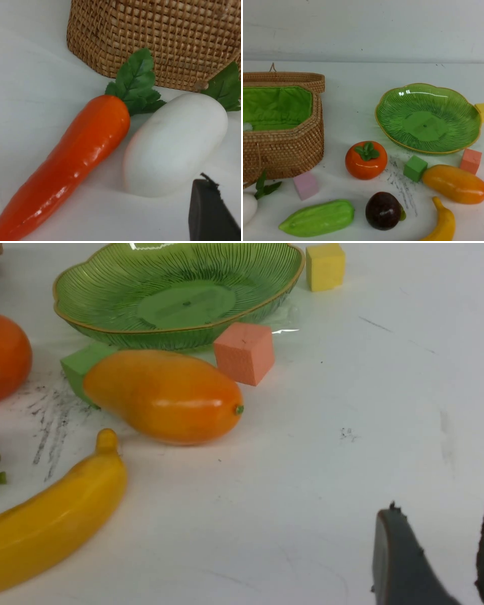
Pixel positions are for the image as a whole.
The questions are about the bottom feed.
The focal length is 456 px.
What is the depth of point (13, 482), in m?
0.317
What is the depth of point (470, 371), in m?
0.358
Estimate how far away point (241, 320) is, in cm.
38.9
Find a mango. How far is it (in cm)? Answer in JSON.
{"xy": [163, 397], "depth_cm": 28.7}
